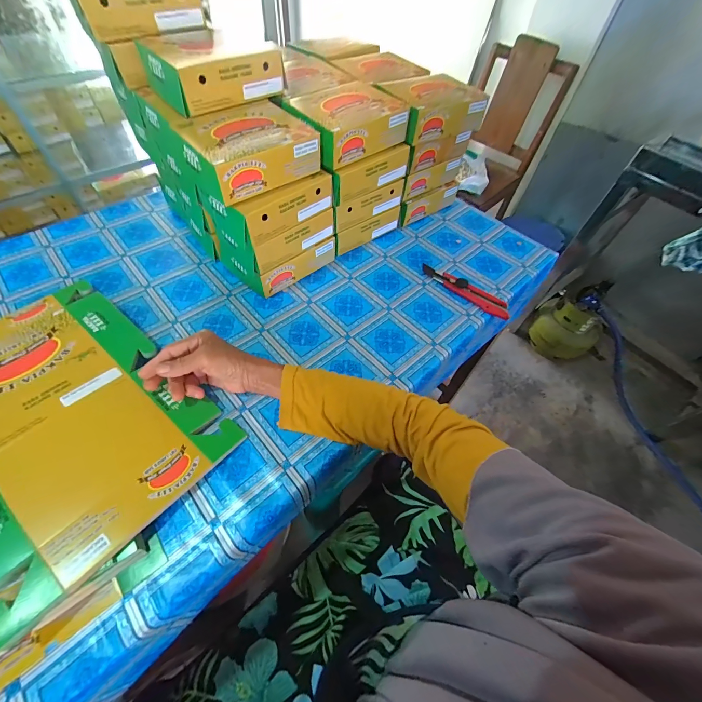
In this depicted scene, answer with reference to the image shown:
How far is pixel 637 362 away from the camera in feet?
4.239

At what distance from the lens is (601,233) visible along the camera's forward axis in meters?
1.606

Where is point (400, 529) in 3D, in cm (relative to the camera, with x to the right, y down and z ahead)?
(8.9, 32.5, 58.4)

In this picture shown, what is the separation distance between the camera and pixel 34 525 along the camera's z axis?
0.310 metres

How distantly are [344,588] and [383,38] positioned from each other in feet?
8.229

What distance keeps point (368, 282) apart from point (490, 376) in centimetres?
91.4

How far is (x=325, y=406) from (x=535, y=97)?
163.0 centimetres

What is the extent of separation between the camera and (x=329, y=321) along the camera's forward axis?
20.61 inches

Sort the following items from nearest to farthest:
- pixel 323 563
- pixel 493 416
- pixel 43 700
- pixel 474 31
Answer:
1. pixel 43 700
2. pixel 323 563
3. pixel 493 416
4. pixel 474 31

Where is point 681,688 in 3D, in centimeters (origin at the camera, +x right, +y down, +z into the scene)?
(14.0, 14.3, 13.6)

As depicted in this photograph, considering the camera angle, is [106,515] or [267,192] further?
[267,192]

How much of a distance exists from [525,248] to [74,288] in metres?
0.808

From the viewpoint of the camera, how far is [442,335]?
51.2 centimetres

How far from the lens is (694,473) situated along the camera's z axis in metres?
1.026

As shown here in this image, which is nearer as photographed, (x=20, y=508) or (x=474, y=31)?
(x=20, y=508)

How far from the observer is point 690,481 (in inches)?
39.86

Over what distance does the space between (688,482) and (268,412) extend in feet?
4.460

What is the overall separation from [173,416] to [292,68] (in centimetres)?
59.5

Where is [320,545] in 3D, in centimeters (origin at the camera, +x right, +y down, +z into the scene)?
(-5.9, 37.9, 62.6)

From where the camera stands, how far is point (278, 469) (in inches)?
15.27

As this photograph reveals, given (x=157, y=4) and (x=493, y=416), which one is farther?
(x=493, y=416)

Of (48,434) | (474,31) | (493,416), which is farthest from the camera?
(474,31)

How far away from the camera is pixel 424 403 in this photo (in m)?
0.373
